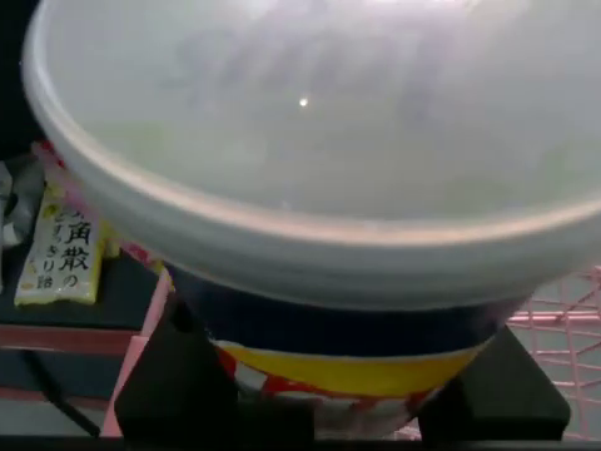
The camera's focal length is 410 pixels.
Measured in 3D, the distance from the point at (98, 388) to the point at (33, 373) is 7.3 inches.
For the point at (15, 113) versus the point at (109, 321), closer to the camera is the point at (109, 321).
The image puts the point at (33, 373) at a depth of 36.5 inches.
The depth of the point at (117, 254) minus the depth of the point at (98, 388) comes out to -13.5 inches.
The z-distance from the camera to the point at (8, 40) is 18.8 inches.
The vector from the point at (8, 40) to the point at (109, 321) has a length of 14.2 inches.
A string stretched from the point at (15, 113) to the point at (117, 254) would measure 11.0 inches.
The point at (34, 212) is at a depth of 24.2 inches.
